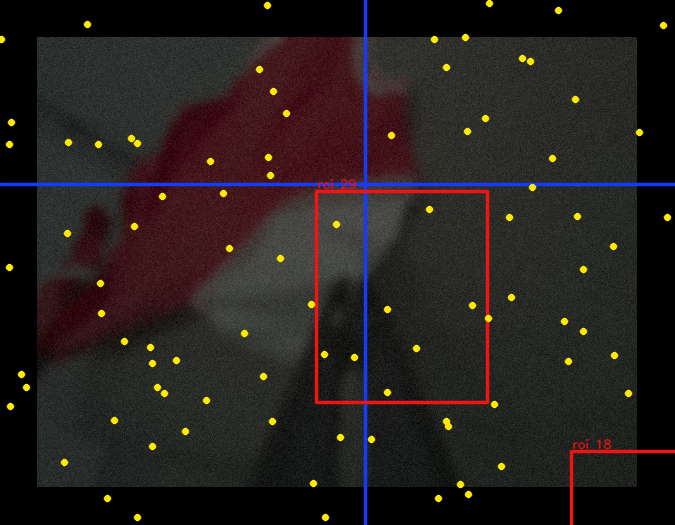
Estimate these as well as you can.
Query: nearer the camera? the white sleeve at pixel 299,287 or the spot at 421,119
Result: The white sleeve at pixel 299,287 is nearer the lens.
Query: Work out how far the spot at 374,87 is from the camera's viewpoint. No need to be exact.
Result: That's 21 cm.
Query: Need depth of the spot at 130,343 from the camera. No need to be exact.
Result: It's about 31 cm away.
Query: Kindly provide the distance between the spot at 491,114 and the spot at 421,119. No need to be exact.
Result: Roughly 4 cm.
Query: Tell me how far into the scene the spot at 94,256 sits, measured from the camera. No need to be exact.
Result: Looks like 50 cm.
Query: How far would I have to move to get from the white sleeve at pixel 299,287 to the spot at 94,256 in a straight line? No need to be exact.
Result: ~52 cm
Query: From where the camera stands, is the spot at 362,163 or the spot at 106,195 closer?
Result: Should be the spot at 362,163.
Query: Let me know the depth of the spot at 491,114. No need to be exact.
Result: It's 16 cm away.
